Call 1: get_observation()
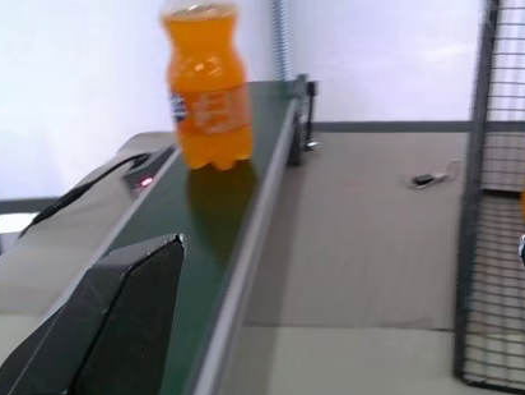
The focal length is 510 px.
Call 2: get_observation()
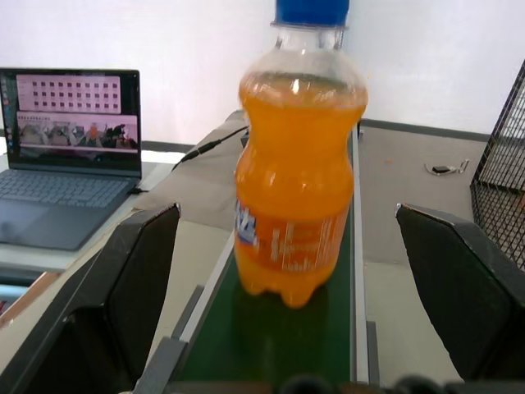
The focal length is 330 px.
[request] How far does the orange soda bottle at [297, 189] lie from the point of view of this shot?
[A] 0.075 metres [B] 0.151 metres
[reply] B
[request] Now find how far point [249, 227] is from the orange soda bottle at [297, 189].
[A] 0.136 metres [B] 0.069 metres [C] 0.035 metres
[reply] C
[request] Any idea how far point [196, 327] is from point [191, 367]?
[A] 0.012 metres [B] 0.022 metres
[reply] B
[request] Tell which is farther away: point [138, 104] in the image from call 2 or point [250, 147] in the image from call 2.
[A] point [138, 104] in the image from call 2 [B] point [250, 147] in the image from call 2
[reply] A
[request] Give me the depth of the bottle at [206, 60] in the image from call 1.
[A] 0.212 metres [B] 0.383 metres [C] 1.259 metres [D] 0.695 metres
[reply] B
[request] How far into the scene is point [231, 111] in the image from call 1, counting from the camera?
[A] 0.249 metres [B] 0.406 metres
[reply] B
